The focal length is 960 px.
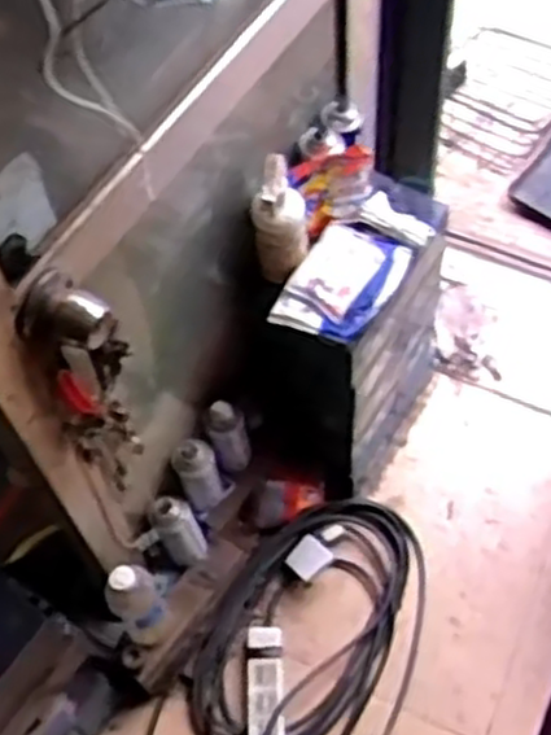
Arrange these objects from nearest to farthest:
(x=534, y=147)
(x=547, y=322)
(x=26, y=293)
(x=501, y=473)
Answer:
1. (x=26, y=293)
2. (x=501, y=473)
3. (x=547, y=322)
4. (x=534, y=147)

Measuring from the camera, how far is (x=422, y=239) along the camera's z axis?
1445 millimetres

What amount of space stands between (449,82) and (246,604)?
4.475ft

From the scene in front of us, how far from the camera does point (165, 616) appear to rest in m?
1.519

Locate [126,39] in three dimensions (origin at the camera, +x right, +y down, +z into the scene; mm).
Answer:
(-175, -384, 1111)

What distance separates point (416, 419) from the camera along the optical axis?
1890mm

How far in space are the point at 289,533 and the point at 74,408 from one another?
75.8cm

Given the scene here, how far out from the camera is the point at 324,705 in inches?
62.33

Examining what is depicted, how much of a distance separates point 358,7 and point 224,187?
0.416 meters

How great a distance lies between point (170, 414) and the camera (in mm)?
1418

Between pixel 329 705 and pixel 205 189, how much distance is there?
33.26 inches

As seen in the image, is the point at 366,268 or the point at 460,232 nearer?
the point at 366,268

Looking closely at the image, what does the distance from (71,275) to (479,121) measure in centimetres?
160.0

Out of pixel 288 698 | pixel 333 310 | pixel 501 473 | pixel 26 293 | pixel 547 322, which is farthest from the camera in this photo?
pixel 547 322

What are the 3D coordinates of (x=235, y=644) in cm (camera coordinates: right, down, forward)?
(-6.4, 45.2, 163.6)

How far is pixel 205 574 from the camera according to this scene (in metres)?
1.619

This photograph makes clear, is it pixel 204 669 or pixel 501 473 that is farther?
pixel 501 473

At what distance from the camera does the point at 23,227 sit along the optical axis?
875 millimetres

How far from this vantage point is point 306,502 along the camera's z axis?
5.647ft

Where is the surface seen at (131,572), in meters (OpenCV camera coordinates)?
(-0.195, 0.278, 1.367)

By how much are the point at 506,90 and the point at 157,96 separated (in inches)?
55.55

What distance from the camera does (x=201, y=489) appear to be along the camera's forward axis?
153.4 cm
